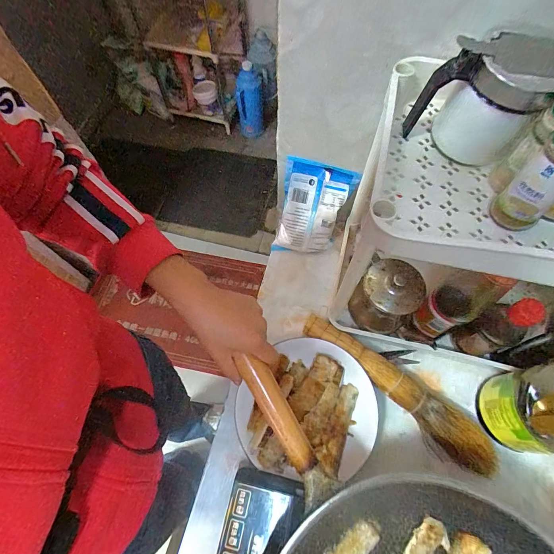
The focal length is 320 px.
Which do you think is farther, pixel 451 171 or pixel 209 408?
pixel 209 408

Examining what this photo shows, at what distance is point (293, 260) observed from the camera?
1.896ft

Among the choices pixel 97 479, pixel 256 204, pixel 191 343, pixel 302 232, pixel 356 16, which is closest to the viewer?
pixel 97 479

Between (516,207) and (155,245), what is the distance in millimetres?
332

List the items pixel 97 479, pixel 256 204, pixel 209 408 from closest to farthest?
1. pixel 97 479
2. pixel 256 204
3. pixel 209 408

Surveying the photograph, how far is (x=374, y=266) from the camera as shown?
1.459 ft

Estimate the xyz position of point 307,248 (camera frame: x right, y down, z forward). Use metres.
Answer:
(0.055, -0.052, 0.573)

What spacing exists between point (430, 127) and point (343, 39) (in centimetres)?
13.5

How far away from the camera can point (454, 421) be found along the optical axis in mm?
421

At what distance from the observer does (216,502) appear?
0.428m

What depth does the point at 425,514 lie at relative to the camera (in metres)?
0.349

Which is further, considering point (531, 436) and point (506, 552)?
point (531, 436)

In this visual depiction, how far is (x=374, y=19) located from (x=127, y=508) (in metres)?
0.524

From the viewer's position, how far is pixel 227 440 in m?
0.453

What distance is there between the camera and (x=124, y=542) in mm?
325

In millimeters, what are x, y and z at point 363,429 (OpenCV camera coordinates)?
(120, 213, 444)

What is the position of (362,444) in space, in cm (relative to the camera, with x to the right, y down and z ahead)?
(11.6, 22.8, 43.6)

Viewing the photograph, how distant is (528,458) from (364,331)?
0.878ft

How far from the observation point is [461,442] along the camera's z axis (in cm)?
41.5

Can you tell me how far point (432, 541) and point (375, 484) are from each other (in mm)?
102

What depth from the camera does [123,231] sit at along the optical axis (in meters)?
0.314

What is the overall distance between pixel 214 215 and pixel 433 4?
52.4 cm

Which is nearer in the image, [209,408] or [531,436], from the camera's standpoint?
[531,436]
